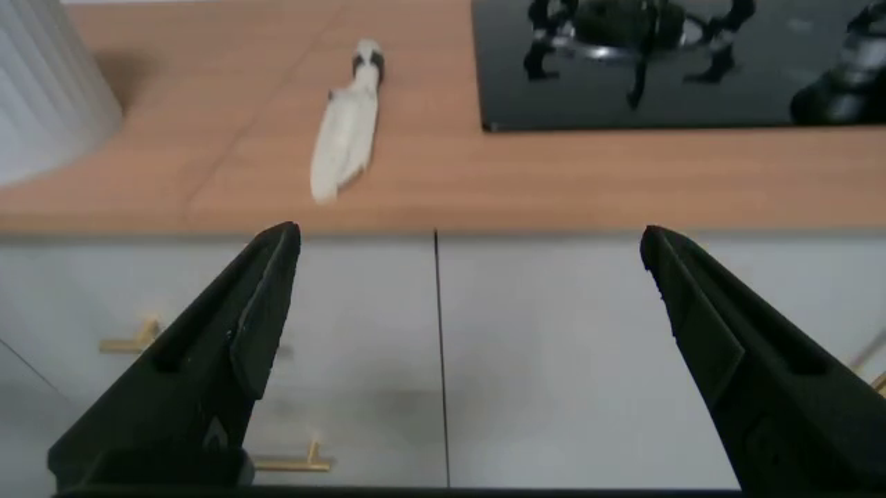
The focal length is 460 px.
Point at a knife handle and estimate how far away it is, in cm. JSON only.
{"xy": [367, 56], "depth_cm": 37.8}
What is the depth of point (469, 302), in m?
0.363
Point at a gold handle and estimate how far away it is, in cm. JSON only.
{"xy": [112, 347], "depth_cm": 41.1}
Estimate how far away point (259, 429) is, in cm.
54.9
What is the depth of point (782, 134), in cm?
32.6
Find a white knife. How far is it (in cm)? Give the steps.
Position in the image: (342, 150)
Edges: (324, 116), (373, 127)
Size in the image = √((373 - 324)² + (127 - 116)²) = 50 px
Real size ≈ 3.5 cm
Depth = focal length × real size / size in the image = 460 × 3.5 / 50 = 32.2 cm
